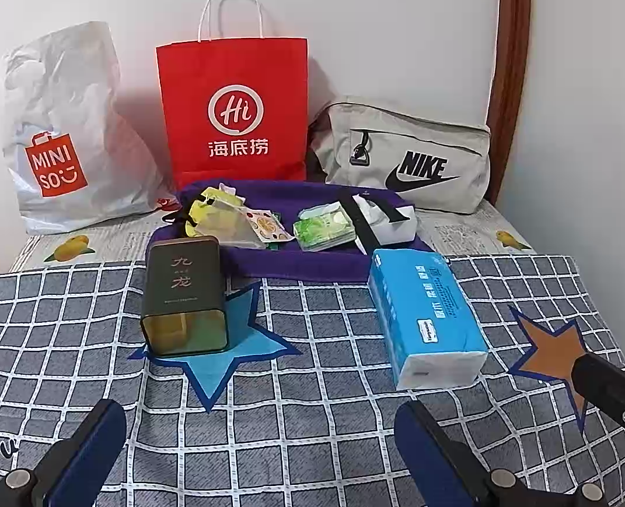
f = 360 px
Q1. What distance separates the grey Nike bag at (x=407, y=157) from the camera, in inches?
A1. 23.4 inches

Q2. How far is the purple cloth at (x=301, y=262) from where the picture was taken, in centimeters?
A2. 42.7 centimeters

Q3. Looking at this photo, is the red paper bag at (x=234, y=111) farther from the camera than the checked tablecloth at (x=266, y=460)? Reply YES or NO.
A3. YES

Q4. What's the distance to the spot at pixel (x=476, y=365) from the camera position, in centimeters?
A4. 31.0 centimeters

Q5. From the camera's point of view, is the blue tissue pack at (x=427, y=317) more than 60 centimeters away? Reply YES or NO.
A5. NO

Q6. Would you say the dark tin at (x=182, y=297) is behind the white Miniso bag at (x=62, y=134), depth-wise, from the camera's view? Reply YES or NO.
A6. NO

